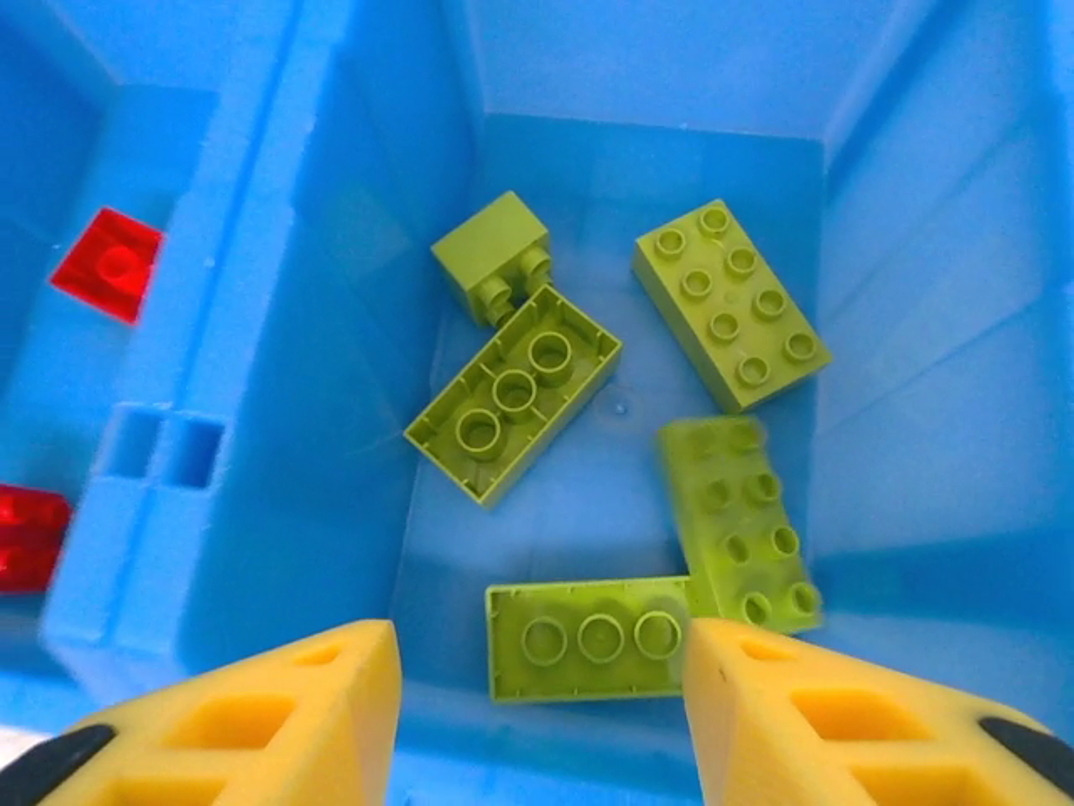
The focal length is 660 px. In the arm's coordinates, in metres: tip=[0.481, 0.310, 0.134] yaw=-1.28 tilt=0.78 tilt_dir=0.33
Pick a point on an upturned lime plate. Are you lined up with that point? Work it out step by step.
Upturned lime plate: at (591, 638)
Spot straight below the gripper: (551, 640)
Offset right in the picture ≈ 0.012 m
Offset up in the picture ≈ 0.001 m
Picture right, in the arm's axes = (cos(yaw), sin(yaw)) = (cos(-1.28), sin(-1.28)) = (0.287, -0.958)
Picture up, in the arm's axes = (-sin(yaw), cos(yaw)) = (0.958, 0.287)
Move = offset right × picture right + offset up × picture up = 0.012 × (0.287, -0.958) + 0.001 × (0.958, 0.287) = (0.004, -0.011) m
Target = tip + move = (0.481, 0.310) + (0.004, -0.011) = (0.485, 0.299) m
Distance to move = √(0.004² + (-0.011)²) = 0.012 m
Lined up (within 0.02 m)? 0.012 < 0.02, so yes
